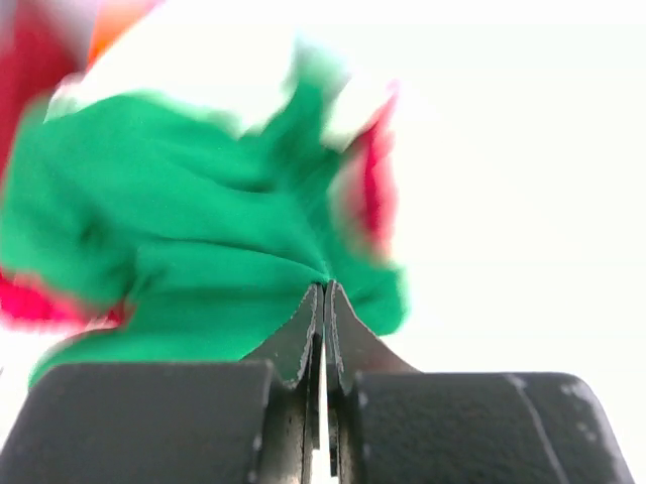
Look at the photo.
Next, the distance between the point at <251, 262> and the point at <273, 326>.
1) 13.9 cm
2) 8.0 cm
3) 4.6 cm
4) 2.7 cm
3)
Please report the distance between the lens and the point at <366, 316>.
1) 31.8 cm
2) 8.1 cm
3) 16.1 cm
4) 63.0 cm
1)
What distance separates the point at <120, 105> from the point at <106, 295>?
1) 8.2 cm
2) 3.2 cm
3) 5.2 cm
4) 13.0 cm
4)
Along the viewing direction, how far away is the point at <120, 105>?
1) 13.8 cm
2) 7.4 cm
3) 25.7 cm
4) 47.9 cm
3)
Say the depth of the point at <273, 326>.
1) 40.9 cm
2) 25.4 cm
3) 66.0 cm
2)
